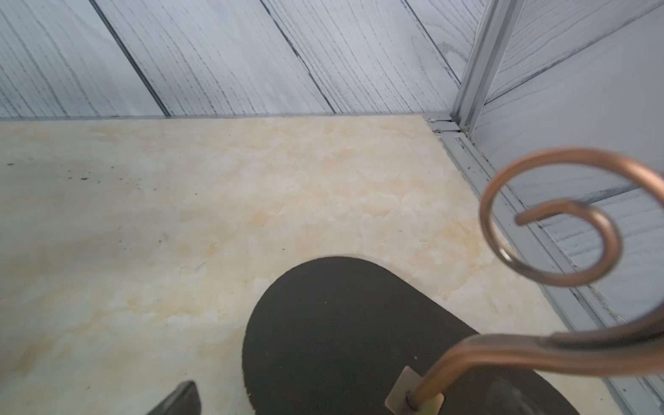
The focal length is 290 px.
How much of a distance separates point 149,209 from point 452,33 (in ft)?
1.285

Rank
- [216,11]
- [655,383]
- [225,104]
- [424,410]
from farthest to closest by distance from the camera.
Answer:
[225,104] > [216,11] > [655,383] > [424,410]

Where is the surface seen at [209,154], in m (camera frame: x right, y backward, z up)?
(-0.130, -0.315, 0.051)

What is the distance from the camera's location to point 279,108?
401 millimetres

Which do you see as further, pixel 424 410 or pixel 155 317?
pixel 155 317

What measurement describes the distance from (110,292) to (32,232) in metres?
0.095

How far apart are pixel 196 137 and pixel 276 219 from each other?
0.156 metres

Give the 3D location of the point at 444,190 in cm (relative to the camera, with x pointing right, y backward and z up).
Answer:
(12.1, -30.1, 1.6)

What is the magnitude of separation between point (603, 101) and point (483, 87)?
0.497 feet

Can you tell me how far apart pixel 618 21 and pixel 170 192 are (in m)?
0.455

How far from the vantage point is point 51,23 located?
326mm

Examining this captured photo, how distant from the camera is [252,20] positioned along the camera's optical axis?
341mm

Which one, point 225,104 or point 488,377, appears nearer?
point 488,377

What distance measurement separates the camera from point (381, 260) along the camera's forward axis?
0.765ft

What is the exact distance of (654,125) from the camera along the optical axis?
243mm

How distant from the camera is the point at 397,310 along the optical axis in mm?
184

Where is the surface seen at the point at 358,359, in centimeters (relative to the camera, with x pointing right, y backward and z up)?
(1.6, -16.1, -8.3)

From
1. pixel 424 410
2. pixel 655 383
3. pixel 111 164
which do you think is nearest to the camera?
pixel 424 410

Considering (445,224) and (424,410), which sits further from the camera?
(445,224)

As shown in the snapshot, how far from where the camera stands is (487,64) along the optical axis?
1.281ft

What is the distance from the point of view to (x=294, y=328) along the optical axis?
0.173 meters

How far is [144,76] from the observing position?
0.362 m

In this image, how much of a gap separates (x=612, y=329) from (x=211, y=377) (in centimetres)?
18.5
